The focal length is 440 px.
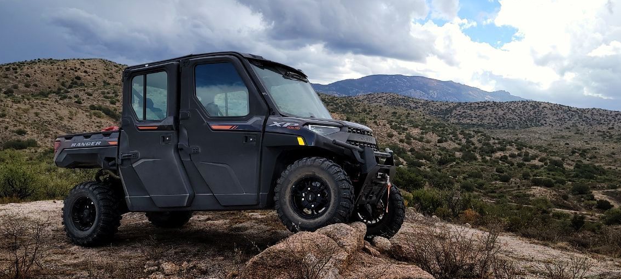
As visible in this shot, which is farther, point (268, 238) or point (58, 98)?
point (58, 98)

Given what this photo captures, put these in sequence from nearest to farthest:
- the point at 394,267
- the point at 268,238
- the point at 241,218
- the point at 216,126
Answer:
the point at 394,267
the point at 216,126
the point at 268,238
the point at 241,218

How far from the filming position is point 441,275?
4.69m

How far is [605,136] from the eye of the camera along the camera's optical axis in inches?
2830

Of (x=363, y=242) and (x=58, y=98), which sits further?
(x=58, y=98)

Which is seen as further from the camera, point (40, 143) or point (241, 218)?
point (40, 143)

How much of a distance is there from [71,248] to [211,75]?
11.3 feet

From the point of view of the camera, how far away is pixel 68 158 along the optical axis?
6.75 m

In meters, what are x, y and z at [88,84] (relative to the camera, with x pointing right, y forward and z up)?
(-35.97, 67.78, 8.86)

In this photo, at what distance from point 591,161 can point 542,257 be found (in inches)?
1997

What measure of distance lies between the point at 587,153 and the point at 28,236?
202 ft

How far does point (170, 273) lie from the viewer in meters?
4.70

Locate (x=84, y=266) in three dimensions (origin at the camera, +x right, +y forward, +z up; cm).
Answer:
(-287, 533, -161)

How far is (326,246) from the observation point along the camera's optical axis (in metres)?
4.22

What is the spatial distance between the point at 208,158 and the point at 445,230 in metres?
4.85

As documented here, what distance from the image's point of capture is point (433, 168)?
3827 cm

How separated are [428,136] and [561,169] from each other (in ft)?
55.2

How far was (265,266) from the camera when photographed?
4191 mm

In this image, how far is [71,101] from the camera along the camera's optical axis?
51828 millimetres

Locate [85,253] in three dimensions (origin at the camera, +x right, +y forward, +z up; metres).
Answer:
(-3.23, 6.02, -1.63)

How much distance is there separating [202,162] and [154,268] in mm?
1403

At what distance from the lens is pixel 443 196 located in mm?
14383

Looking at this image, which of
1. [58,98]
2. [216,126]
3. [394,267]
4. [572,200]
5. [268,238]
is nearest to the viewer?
[394,267]
